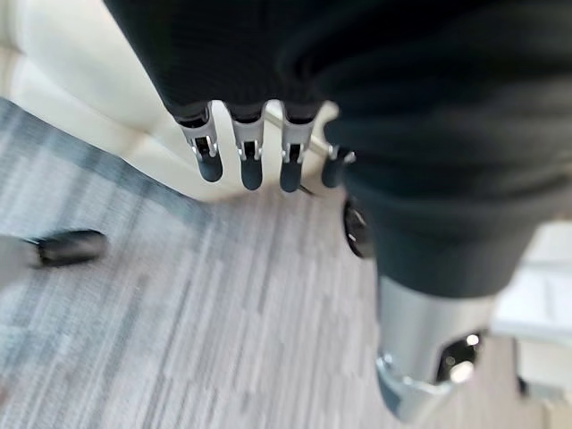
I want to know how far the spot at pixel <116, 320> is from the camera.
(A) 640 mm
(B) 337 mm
A
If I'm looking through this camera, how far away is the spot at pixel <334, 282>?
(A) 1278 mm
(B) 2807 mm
A
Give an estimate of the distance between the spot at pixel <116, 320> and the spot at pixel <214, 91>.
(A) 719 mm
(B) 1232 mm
A
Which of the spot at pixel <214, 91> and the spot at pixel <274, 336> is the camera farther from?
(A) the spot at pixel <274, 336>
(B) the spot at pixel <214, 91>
A
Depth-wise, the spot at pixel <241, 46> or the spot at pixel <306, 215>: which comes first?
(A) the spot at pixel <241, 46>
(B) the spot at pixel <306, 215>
A
